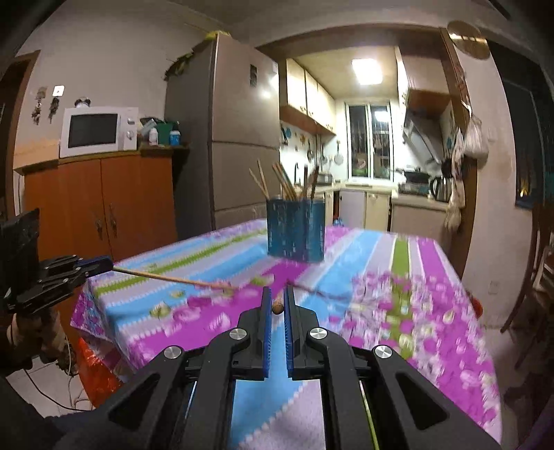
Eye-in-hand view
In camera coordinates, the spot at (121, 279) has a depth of 37.6 centimeters.
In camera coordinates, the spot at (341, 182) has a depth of 328.6 centimeters.
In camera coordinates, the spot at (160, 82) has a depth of 106.7 centimeters.
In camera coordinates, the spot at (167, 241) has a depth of 105.9 centimeters.
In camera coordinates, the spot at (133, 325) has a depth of 23.6 centimeters.
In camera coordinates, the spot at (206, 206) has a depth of 103.6 centimeters.
